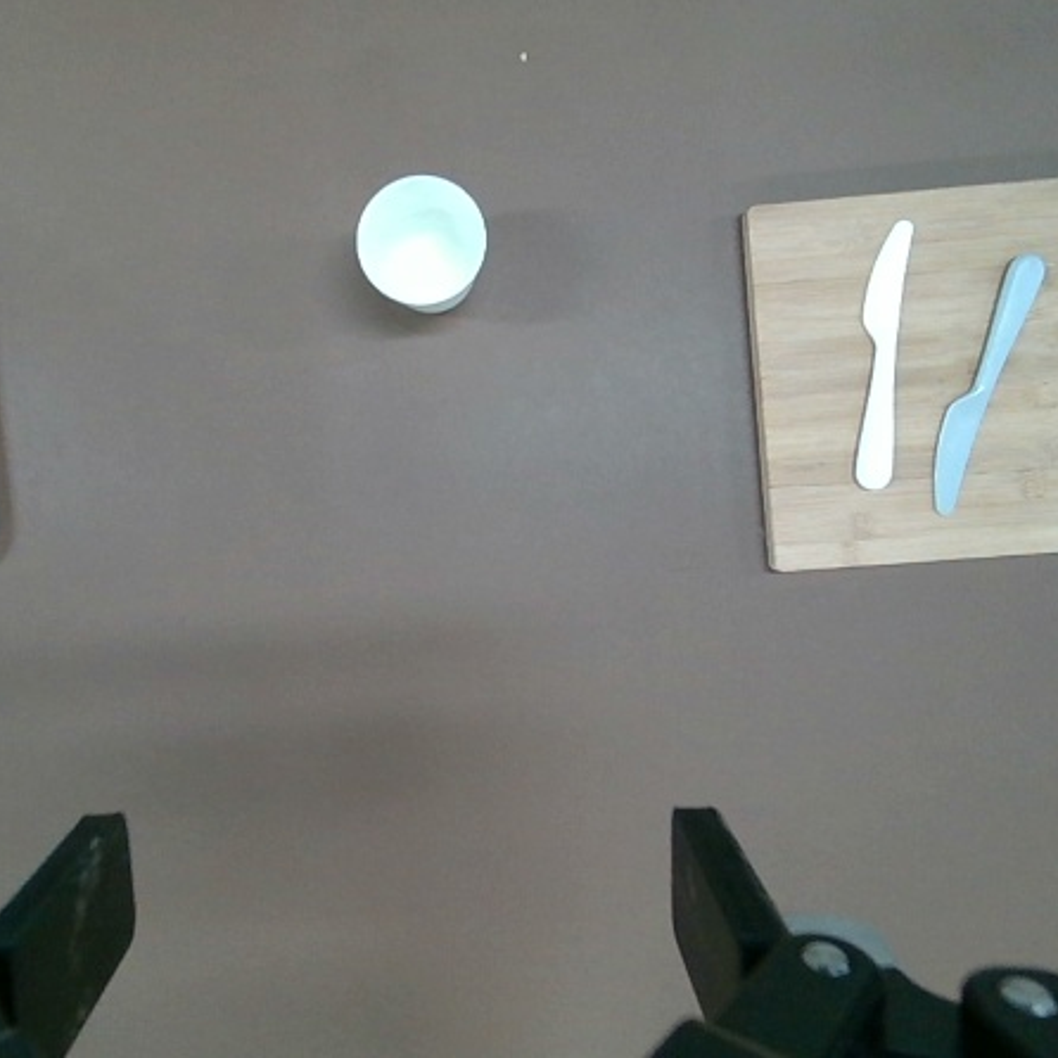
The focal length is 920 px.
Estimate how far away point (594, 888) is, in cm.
61.8
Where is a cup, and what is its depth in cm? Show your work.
Position in the image: (421, 233)
Edges: (363, 211), (477, 269)
Size in the image = √((477 - 363)² + (269 - 211)²) = 128 px
Real size ≈ 7.6 cm
Distance = focal length × real size / size in the image = 920 × 7.6 / 128 = 54.6 cm
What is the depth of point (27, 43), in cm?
63.5
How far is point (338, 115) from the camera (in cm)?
62.4
